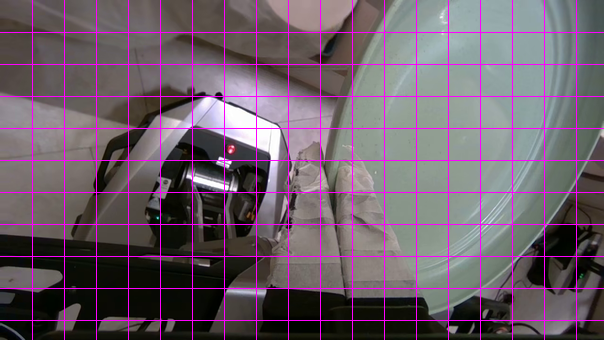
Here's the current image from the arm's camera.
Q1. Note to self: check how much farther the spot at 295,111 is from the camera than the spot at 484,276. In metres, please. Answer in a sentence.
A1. The camera's distance to the spot at 295,111 is greater than its distance to the spot at 484,276 by 1.032 metres.

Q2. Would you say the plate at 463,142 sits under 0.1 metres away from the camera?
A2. No.

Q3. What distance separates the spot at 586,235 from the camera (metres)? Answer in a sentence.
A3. From the lens, the spot at 586,235 is about 2.338 metres away.

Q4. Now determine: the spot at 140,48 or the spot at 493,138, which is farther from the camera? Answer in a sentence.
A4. When the spot at 140,48 and the spot at 493,138 are compared by camera distance, the farther is the spot at 140,48.

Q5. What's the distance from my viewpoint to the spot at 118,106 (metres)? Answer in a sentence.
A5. The camera sees the spot at 118,106 at a depth of 0.945 metres.

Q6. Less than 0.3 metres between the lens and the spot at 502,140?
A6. Yes.

